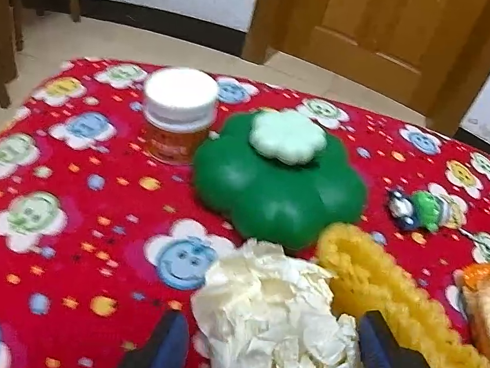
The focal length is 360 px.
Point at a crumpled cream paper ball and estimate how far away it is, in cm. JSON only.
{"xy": [279, 335], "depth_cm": 10.0}
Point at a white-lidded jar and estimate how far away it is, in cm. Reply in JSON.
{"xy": [181, 115], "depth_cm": 17.1}
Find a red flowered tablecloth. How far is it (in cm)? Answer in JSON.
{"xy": [9, 283], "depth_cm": 12.5}
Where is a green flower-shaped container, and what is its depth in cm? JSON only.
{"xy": [282, 184], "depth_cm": 17.0}
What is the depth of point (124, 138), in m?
0.199
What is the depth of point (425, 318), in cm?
10.5
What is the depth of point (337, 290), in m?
0.116
